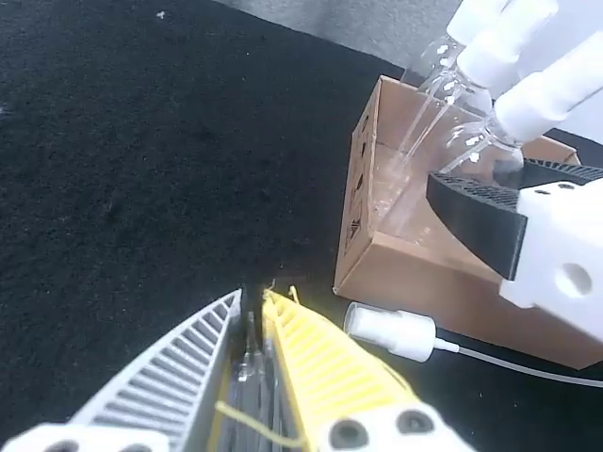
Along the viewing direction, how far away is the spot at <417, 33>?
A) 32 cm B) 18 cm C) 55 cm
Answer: C
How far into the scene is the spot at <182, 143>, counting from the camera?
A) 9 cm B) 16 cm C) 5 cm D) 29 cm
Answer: D
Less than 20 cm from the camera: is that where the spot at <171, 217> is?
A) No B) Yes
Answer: A
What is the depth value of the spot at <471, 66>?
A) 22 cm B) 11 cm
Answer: A
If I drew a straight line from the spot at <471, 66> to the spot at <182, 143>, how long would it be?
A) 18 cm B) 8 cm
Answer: A
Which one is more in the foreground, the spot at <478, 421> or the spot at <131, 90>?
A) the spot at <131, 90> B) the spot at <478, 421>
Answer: B
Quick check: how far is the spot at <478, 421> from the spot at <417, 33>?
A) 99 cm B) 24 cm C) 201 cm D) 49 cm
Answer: D
